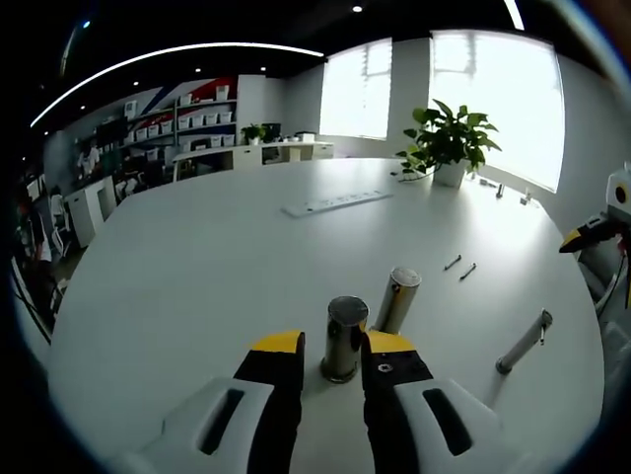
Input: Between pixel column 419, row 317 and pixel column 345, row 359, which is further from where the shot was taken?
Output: pixel column 419, row 317
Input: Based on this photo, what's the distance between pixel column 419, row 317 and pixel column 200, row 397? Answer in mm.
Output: 180
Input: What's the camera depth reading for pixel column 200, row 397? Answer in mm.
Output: 45
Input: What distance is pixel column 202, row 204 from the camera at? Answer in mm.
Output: 397
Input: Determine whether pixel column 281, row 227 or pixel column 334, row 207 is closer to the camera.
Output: pixel column 281, row 227
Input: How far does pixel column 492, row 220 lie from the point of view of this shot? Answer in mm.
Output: 431
